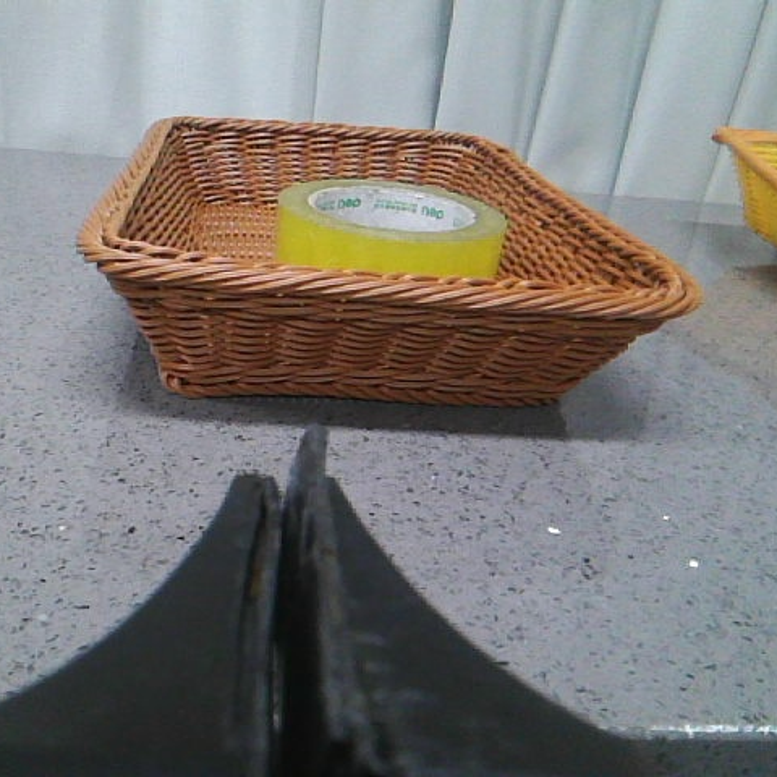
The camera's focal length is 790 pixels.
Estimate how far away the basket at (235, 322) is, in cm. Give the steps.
Real span ≈ 23.6 cm
Edges: (82, 253), (684, 272)
Span in pixels = sqrt((684 - 82)^2 + (272 - 253)^2) = 602 px
Distance from the camera = focal length * real span / span in pixels = 790 * 23.6 / 602 = 31.0 cm
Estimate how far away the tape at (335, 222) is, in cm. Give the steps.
Real span ≈ 10.4 cm
Edges: (278, 216), (504, 238)
Span in pixels = sqrt((504 - 278)^2 + (238 - 216)^2) = 227 px
Distance from the camera = focal length * real span / span in pixels = 790 * 10.4 / 227 = 36.2 cm
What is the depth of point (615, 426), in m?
0.337
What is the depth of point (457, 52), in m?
0.719
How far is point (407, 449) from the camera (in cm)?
30.5
